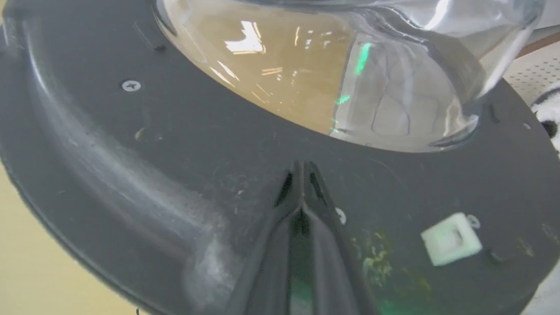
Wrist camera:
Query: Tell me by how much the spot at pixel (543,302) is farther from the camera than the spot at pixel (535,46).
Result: Roughly 5.3 cm.
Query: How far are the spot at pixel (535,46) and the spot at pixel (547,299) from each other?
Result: Estimated: 41.8 cm.
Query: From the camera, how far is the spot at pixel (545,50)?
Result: Its depth is about 32.7 cm.
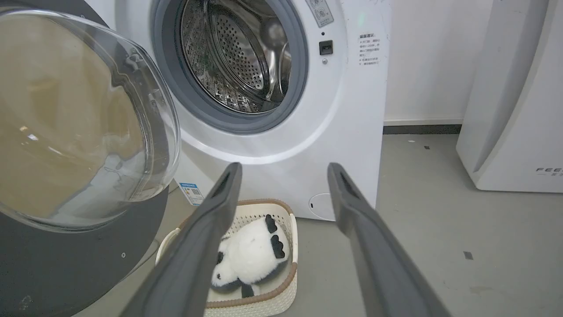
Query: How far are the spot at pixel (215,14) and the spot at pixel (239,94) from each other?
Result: Estimated: 27.8 cm.
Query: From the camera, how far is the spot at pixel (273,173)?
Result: Its depth is about 55.4 cm.
